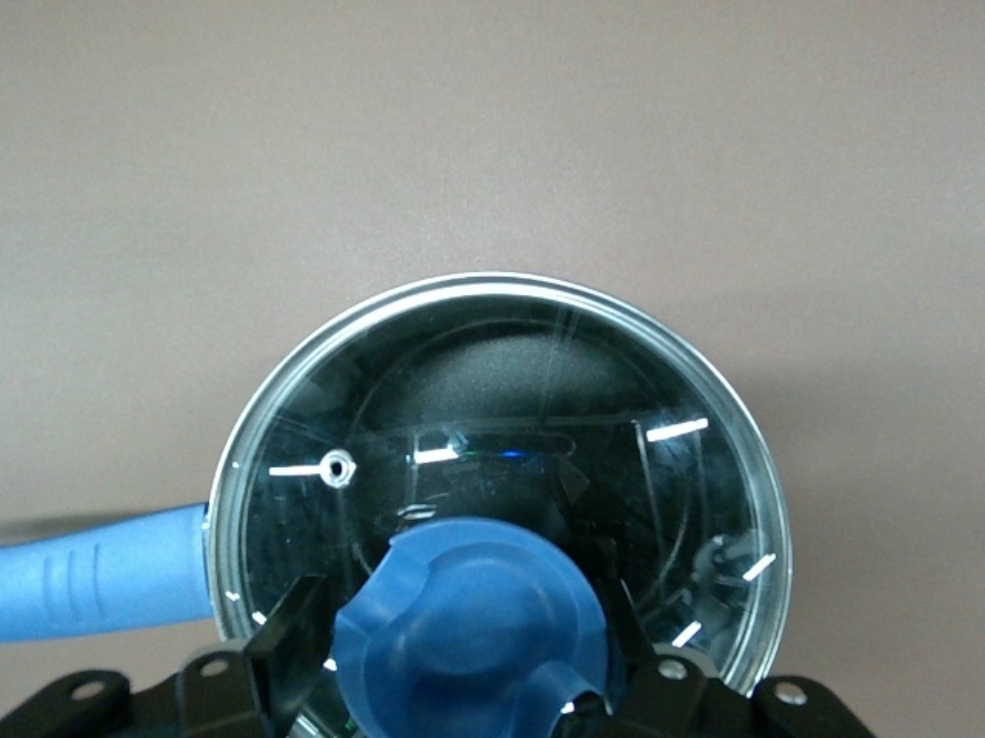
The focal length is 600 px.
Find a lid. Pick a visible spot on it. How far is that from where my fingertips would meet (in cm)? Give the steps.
Where the fingertips would meet: at (459, 601), depth ≈ 16.4 cm
Lid: at (520, 400), depth ≈ 19.5 cm
Forward = object depth - fingertip depth = 19.5 - 16.4 = 3.1 cm
Right of the fingertips ≈ 1.8 cm
Down from the fingertips ≈ -5.4 cm
Distance = √(forward² + right² + down²) = √(3.1² + 1.8² + (-5.4)²) = 6.5 cm
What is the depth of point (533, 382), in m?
0.19
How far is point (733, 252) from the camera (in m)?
0.25
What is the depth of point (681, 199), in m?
0.25
